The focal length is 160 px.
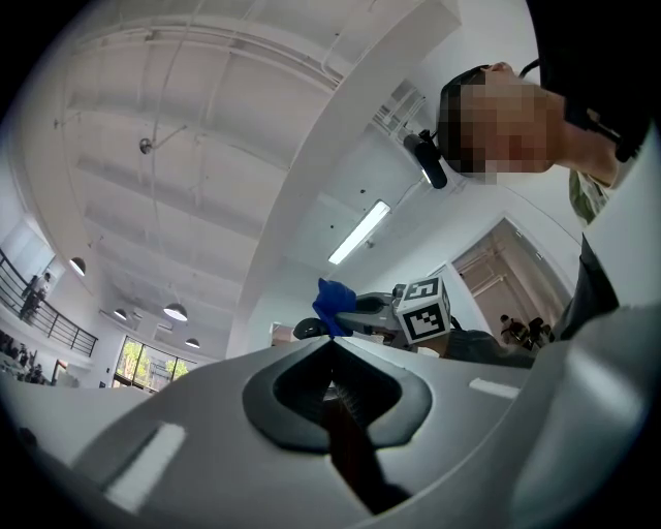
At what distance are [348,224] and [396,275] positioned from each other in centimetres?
128.5

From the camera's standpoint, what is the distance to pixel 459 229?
185.9 cm

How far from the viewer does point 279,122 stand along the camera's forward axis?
1.543m

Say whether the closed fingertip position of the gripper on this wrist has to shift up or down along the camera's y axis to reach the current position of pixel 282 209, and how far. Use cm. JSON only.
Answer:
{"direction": "up", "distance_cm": 38.2}

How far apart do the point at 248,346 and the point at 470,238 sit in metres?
3.722

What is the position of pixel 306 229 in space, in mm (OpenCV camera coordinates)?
(-471, -641, 2957)

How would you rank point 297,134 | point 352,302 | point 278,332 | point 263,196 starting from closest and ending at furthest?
1. point 352,302
2. point 297,134
3. point 263,196
4. point 278,332

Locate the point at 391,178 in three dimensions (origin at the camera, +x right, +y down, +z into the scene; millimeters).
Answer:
(1000, -1384, 2264)

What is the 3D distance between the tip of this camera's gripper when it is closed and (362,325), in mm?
167

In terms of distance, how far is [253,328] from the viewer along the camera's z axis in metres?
2.537

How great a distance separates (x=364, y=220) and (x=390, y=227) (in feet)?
3.908

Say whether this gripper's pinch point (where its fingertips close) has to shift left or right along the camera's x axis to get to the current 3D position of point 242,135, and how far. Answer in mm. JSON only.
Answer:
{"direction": "left", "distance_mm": 1198}

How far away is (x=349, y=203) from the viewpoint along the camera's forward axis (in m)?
2.582

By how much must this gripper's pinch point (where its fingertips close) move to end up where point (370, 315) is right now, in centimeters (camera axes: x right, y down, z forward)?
(6.2, 4.0, 15.4)

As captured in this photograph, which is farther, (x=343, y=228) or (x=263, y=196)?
(x=343, y=228)

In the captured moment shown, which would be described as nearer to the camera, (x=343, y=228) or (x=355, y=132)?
(x=355, y=132)

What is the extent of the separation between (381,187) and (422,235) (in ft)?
3.479

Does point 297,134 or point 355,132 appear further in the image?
point 297,134

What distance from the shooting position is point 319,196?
96.36 inches

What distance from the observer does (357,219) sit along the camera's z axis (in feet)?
9.275

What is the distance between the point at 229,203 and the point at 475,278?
5.829 metres

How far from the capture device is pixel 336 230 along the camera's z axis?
9.889 ft

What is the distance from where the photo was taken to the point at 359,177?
2.248 meters

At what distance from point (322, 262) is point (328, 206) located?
1486 millimetres

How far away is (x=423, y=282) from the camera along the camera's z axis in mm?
246

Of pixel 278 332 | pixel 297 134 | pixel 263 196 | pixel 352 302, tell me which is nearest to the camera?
pixel 352 302

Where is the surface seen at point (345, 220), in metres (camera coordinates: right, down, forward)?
(0.280, -0.795, 2.853)
